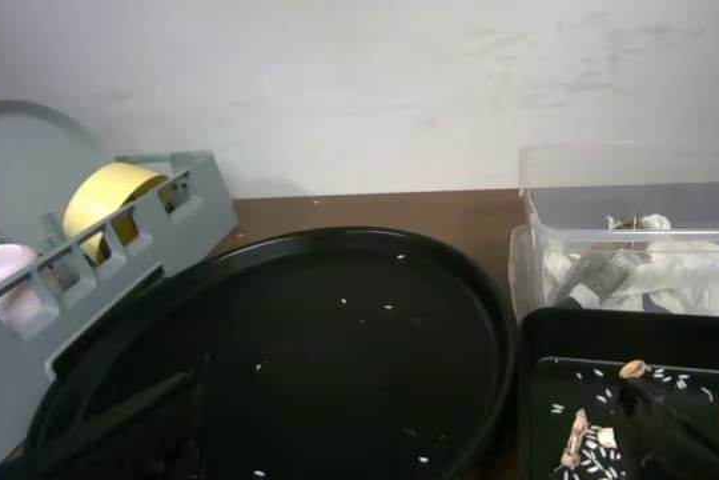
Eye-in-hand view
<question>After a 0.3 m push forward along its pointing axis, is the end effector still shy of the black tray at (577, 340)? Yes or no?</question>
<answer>No.</answer>
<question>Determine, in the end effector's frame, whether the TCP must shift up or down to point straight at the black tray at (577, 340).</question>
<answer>Down.</answer>
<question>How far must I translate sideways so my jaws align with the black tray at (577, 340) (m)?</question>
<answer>Right: 0.124 m.</answer>
